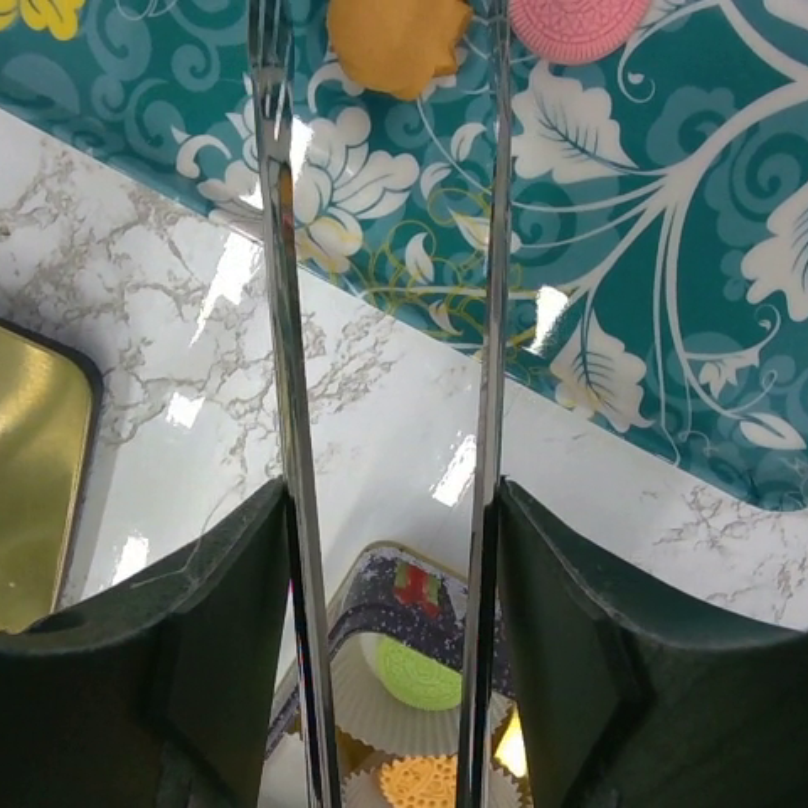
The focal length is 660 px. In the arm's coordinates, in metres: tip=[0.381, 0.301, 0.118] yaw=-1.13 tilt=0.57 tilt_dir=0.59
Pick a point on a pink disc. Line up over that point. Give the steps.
Pink disc: pixel (568, 32)
Where the gripper would land: (419, 376)
Offset right in the image ≈ 0.045 m
Offset up in the image ≈ 0.112 m
Image right, in the arm's axes = (cos(yaw), sin(yaw)) = (cos(-1.13), sin(-1.13)) = (0.427, -0.904)
Image up, in the arm's axes = (-sin(yaw), cos(yaw)) = (0.904, 0.427)
Move = offset right × image right + offset up × image up = 0.045 × (0.427, -0.904) + 0.112 × (0.904, 0.427) = (0.120, 0.007) m
New position = tip + move = (0.381, 0.301) + (0.120, 0.007) = (0.501, 0.308) m
Length of the move = √(0.120² + 0.007²) = 0.120 m
Lined up before moving (within 0.02 m)? 0.120 ≥ 0.02, so no
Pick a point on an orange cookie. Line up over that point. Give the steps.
Orange cookie: pixel (393, 46)
Where the gripper would land: (419, 376)
Offset right in the image ≈ -0.006 m
Offset up in the image ≈ 0.108 m
Image right, in the arm's axes = (cos(yaw), sin(yaw)) = (cos(-1.13), sin(-1.13)) = (0.427, -0.904)
Image up, in the arm's axes = (-sin(yaw), cos(yaw)) = (0.904, 0.427)
Move = offset right × image right + offset up × image up = -0.006 × (0.427, -0.904) + 0.108 × (0.904, 0.427) = (0.095, 0.052) m
New position = tip + move = (0.381, 0.301) + (0.095, 0.052) = (0.476, 0.353) m
Length of the move = √(0.095² + 0.052²) = 0.108 m
Lined up before moving (within 0.02 m)? 0.108 ≥ 0.02, so no
